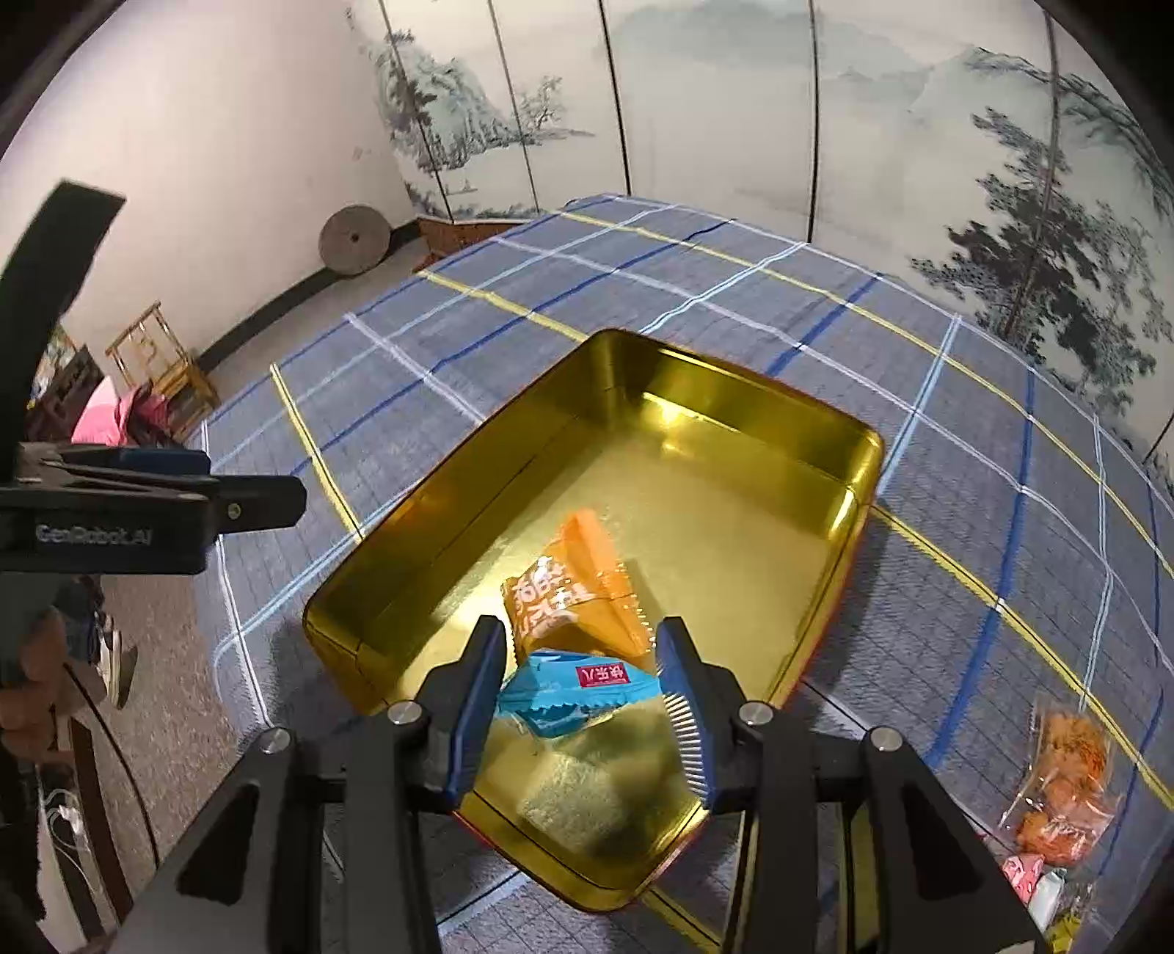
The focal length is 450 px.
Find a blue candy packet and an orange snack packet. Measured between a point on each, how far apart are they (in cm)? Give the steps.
Blue candy packet: at (556, 693), depth: about 11.4 cm
Orange snack packet: at (572, 601), depth: about 16.0 cm
Offset across the image: about 1.7 cm
Depth offset = 16.0 - 11.4 = 4.6 cm
Straight-line distance = sqrt(offset across the image^2 + depth offset^2) = sqrt(1.7^2 + 4.6^2) = 4.9 cm
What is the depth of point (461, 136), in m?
1.234
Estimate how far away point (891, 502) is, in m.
0.216
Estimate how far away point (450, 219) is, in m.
1.650
